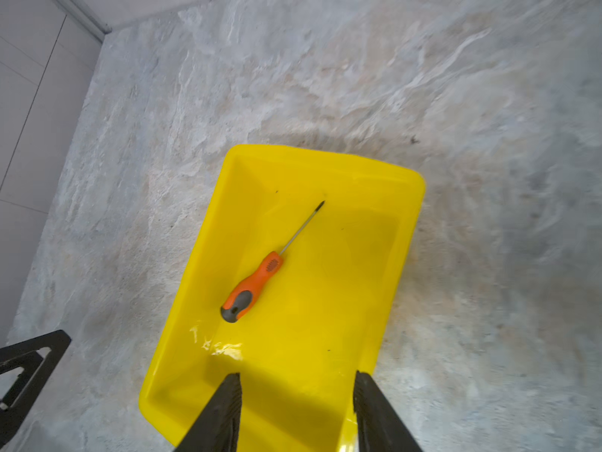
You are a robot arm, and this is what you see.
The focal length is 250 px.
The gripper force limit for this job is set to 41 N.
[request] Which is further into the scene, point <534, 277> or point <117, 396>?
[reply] point <117, 396>
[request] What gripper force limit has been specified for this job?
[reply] 41 N
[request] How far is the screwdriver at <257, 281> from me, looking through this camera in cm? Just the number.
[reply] 26.5
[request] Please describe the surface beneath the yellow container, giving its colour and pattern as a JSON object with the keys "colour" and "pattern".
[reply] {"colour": "grey", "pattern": "marbled"}
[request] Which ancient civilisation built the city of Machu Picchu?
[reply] The Inca civilisation
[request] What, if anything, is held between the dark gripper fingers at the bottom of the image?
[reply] Nothing is held between the gripper fingers.
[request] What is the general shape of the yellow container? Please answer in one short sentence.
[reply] The yellow container is rectangular with rounded corners.
